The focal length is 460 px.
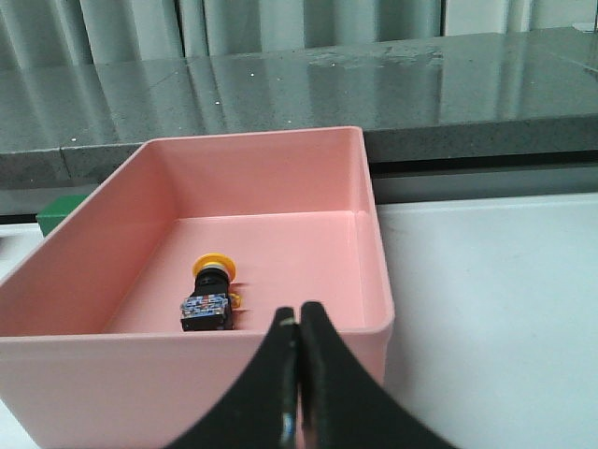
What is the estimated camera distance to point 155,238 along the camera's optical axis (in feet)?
1.599

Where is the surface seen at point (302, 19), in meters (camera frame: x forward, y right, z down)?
(0.939, -0.001, -0.399)

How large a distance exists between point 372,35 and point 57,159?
0.676 metres

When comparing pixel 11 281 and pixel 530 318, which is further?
pixel 530 318

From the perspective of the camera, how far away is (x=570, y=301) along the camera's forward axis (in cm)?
35.9

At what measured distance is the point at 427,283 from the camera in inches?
15.59

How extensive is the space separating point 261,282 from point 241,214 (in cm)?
14.0

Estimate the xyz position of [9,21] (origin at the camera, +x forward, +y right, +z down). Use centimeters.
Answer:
(111.4, -70.9, -46.7)

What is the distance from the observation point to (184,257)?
18.34 inches

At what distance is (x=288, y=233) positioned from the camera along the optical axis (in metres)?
0.488

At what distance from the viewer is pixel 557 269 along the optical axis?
39.6 centimetres

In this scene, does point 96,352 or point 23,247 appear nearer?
point 96,352

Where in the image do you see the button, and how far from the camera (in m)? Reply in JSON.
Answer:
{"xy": [210, 295], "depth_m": 0.351}

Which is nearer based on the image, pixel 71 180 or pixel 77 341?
pixel 77 341

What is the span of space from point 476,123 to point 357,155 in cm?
12.9

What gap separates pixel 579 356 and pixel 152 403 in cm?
27.5

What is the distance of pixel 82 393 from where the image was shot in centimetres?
25.4

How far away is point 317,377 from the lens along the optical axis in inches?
3.16
